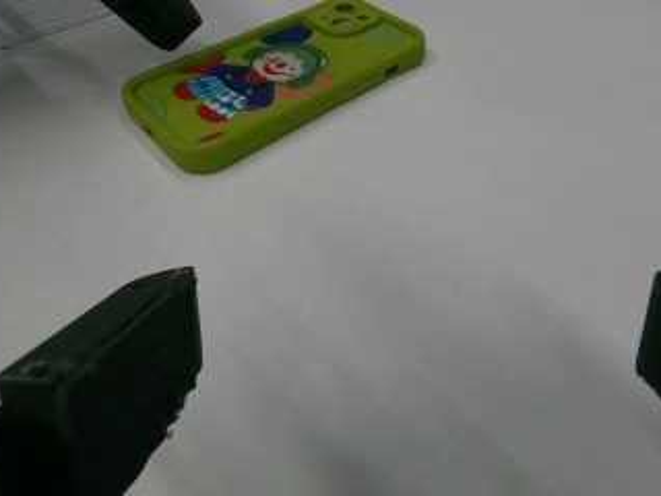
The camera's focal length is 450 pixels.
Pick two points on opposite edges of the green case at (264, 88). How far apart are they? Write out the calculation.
True span ≈ 15.2 cm
Edge pixels: (149, 133), (417, 29)
Apparent span = √((417 - 149)² + (133 - 29)²) = 287 px
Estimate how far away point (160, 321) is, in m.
0.073
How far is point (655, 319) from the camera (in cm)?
8.3
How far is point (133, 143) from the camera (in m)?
0.211
